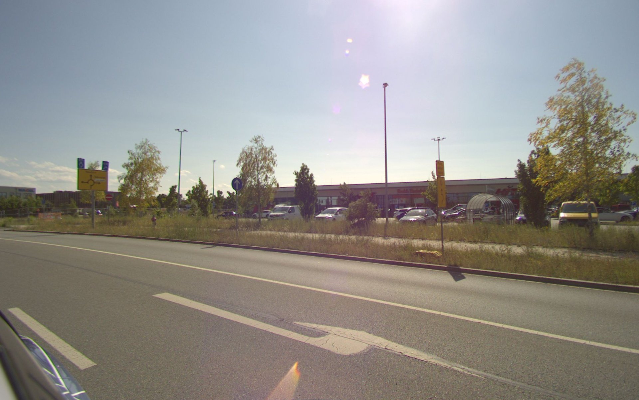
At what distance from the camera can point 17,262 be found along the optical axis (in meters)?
9.05

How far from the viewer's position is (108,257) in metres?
9.94

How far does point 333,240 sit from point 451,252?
452cm

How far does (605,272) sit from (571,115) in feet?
25.8

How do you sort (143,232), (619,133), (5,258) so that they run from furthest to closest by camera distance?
(143,232), (619,133), (5,258)

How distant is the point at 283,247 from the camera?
1192cm

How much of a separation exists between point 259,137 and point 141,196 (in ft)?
49.0

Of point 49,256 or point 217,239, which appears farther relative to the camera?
point 217,239

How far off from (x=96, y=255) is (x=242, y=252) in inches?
175

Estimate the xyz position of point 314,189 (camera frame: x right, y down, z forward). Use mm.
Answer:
(-18, -745, 27975)

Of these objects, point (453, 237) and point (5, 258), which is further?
point (453, 237)

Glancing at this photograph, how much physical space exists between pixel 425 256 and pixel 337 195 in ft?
203

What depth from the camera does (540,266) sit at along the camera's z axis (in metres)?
7.75

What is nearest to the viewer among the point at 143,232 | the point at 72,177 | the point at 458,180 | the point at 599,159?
the point at 599,159

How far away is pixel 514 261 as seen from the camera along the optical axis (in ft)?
27.7

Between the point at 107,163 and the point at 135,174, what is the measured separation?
797cm

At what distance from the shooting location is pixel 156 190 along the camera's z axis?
32.2 meters

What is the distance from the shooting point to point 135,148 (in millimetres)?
31956

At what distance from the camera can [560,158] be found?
13.1 metres

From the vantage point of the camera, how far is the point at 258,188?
22233 mm

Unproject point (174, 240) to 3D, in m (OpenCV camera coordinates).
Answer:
(-6.36, 1.84, 15.12)

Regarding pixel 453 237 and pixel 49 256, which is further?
pixel 453 237

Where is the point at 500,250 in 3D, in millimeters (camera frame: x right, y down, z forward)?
(5558, 1499, 9940)
